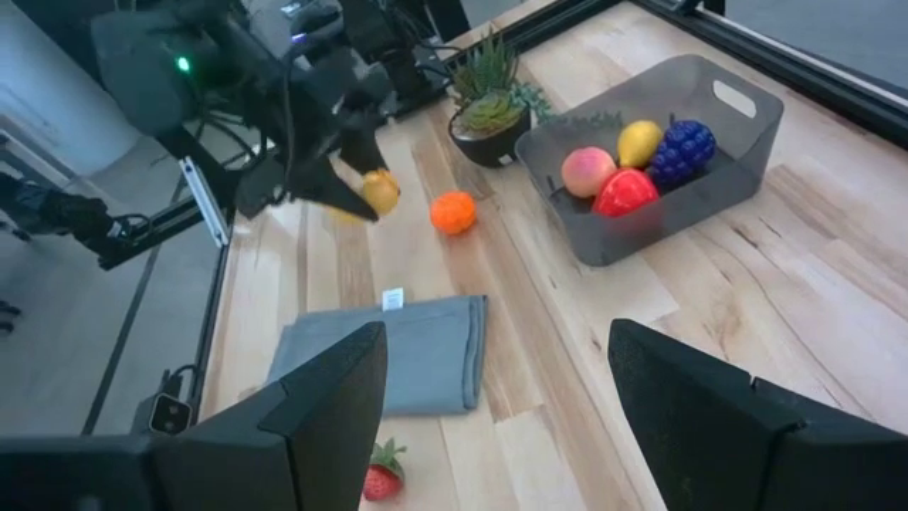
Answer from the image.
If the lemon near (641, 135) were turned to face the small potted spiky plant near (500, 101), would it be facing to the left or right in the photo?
Left
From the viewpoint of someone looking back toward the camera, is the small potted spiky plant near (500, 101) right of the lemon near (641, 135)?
Yes
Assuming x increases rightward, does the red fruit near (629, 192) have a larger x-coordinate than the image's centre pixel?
Yes
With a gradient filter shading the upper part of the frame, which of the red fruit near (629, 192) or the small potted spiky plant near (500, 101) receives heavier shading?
The small potted spiky plant
